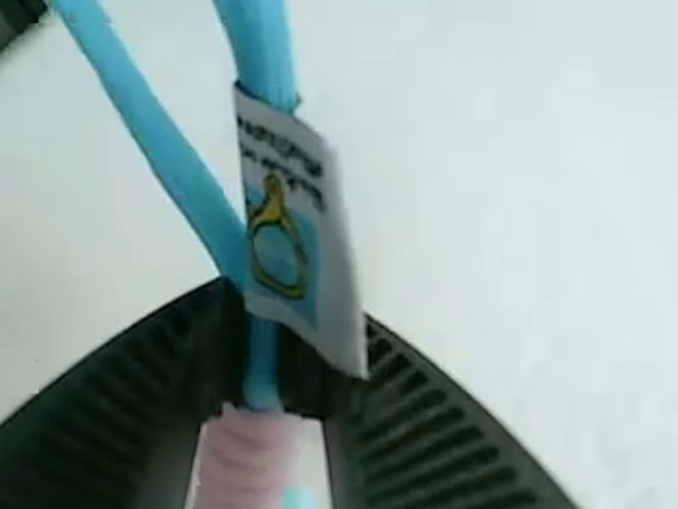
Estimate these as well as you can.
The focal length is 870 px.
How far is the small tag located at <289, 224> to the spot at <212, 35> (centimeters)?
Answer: about 50.1 cm
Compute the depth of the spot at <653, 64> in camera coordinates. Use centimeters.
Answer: about 46.2 cm
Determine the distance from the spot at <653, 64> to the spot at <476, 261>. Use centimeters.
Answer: about 14.7 cm
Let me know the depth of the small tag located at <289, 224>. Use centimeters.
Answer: about 10.9 cm
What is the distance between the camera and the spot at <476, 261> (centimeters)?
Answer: about 43.0 cm
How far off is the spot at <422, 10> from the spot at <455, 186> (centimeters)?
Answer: about 14.0 cm
